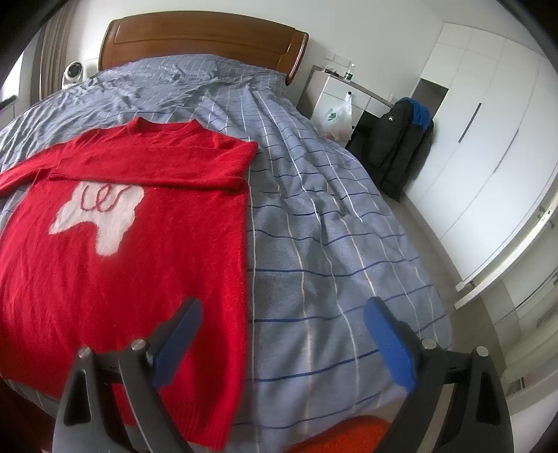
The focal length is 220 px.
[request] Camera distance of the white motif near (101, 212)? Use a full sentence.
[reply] Seen from the camera, the white motif near (101, 212) lies at a depth of 17.3 centimeters.
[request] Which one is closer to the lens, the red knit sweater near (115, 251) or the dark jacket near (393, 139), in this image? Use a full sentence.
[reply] Between the red knit sweater near (115, 251) and the dark jacket near (393, 139), the one closer to the camera is the red knit sweater.
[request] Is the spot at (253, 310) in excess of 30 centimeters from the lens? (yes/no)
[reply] no
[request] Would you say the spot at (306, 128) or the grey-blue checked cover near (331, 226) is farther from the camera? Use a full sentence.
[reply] Ranking the spot at (306, 128) and the grey-blue checked cover near (331, 226) by depth, the farther comes out as the spot at (306, 128).
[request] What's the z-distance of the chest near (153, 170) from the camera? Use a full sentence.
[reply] Measured from the camera, the chest near (153, 170) is 24.7 centimeters away.
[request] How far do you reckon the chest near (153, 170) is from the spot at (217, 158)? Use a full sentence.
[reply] Measured point to point, the chest near (153, 170) and the spot at (217, 158) are 10.6 centimeters apart.
